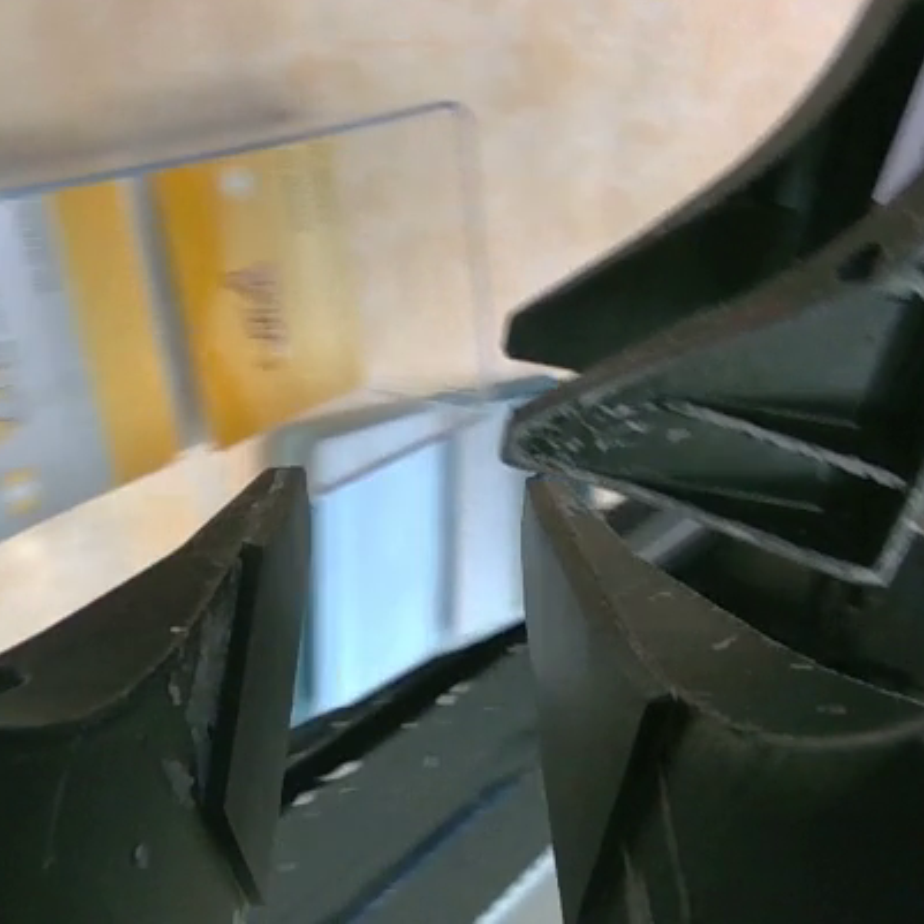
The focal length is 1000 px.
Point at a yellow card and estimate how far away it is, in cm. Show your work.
Location: (252, 231)
Edges: (238, 156), (296, 415)
Apparent span = √((296 − 238)² + (415 − 156)²) = 265 px
True span ≈ 8.1 cm
Depth = focal length × true span / apparent span = 1000 × 8.1 / 265 = 30.6 cm
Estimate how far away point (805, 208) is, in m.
0.228
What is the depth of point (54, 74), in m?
0.256
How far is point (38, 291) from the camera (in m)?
0.251
